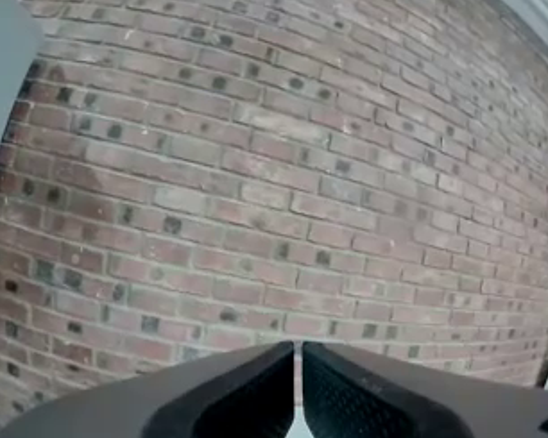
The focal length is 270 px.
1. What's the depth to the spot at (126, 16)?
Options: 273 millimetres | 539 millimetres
539 millimetres
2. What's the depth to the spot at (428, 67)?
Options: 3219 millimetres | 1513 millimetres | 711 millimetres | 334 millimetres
711 millimetres
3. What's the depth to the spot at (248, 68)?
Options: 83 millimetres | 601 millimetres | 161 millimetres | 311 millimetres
601 millimetres
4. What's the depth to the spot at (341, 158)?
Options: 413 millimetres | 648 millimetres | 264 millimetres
648 millimetres
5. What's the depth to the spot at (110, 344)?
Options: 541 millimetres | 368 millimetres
541 millimetres
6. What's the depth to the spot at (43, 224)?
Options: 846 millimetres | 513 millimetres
513 millimetres
